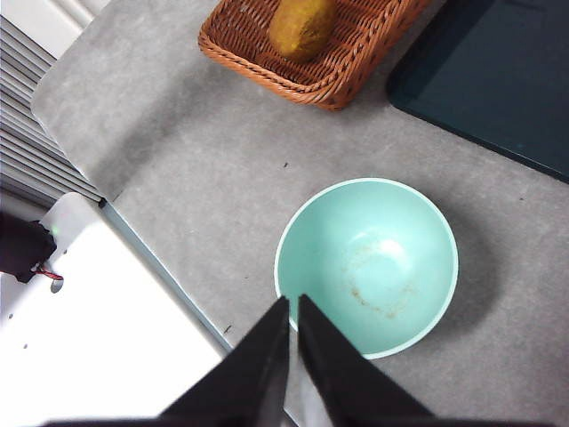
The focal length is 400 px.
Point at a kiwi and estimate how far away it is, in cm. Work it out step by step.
Location: (302, 27)
Edge pixels: (269, 32), (331, 32)
Size in the image = 331 - 269 = 62 px
Real size: about 6.0 cm
Distance from the camera = focal length * real size / size in the image = 400 * 6.0 / 62 = 38.7 cm
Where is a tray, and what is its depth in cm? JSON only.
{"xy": [498, 80], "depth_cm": 32.2}
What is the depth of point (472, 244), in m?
0.288
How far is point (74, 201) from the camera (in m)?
0.484
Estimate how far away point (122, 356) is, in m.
0.371
